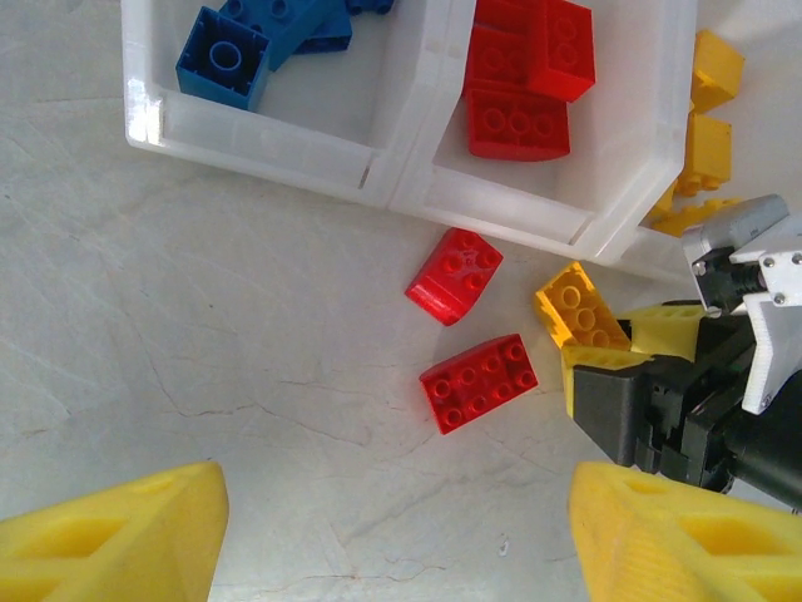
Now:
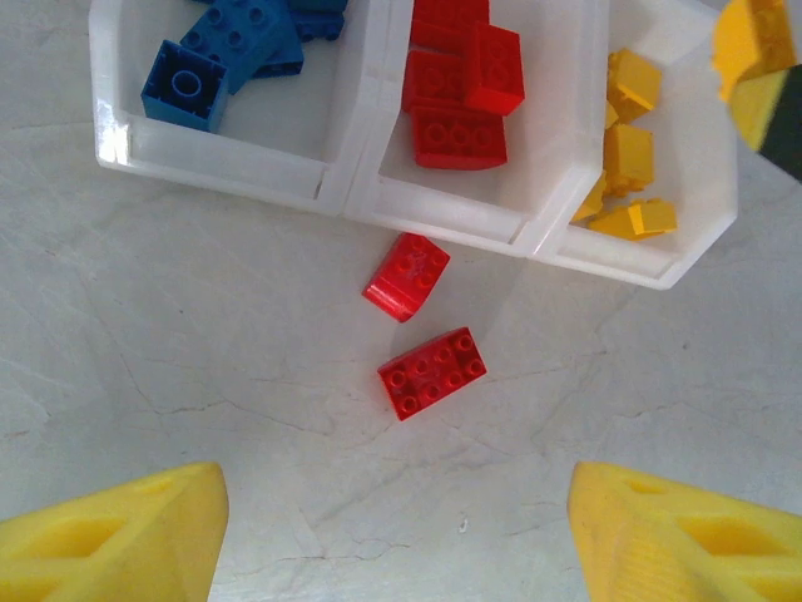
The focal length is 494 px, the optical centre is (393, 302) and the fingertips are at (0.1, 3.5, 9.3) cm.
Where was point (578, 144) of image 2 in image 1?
[657, 135]
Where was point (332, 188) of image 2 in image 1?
[380, 177]
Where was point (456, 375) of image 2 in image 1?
[505, 387]
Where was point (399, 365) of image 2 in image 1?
[443, 373]
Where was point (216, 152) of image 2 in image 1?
[254, 133]
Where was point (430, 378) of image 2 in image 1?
[477, 389]
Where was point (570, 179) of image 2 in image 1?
[647, 175]
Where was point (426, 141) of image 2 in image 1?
[482, 127]
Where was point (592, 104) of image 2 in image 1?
[675, 89]
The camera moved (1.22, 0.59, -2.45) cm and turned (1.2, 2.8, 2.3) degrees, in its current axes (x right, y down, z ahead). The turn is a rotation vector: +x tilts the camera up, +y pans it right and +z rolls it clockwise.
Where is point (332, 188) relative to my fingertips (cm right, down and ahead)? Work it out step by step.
Same point in image 1: (380, 177)
Lens distortion: small
Without the rotation = (380, 177) rotated by (-1.2, -2.8, -2.3) degrees = (351, 189)
Parallax in x = 351 - 332 = 19 px
Pixels from centre = 351 - 393 = -42 px
Depth = (focal length · move right - pixels from centre · move ahead) / parallax = (494 · 1.22 - (-42) · (-2.45)) / 19 = (602.68 - 102.9) / 19 = 499.78 / 19 = 26.3 cm
Right of the camera = (x - centre x) · depth / focal length = (332 - 393) · 26.3 / 494 = -3.2 cm
Down from the camera = (y - centre y) · depth / focal length = (188 - 302) · 26.3 / 494 = -6.1 cm
Offset = (right, down, depth) - fingertips = (-3.2, -6.1, 26.3) - (0.1, 3.5, 9.3) = (-3.3, -9.6, 17.0) cm
Between the fingers? no
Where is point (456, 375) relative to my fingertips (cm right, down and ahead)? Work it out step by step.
Same point in image 1: (505, 387)
Lens distortion: small
Without the rotation = (505, 387) rotated by (-1.2, -2.8, -2.3) degrees = (484, 393)
Parallax in x = 484 - 456 = 28 px
Pixels from centre = 484 - 393 = 91 px
Depth = (focal length · move right - pixels from centre · move ahead) / parallax = (494 · 1.22 - 91 · (-2.45)) / 28 = (602.68 - (-222.95)) / 28 = 825.63 / 28 = 29.5 cm
Right of the camera = (x - centre x) · depth / focal length = (456 - 393) · 29.5 / 494 = 3.8 cm
Down from the camera = (y - centre y) · depth / focal length = (375 - 302) · 29.5 / 494 = 4.4 cm
Offset = (right, down, depth) - fingertips = (3.8, 4.4, 29.5) - (0.1, 3.5, 9.3) = (3.7, 0.9, 20.2) cm
Between the fingers? no
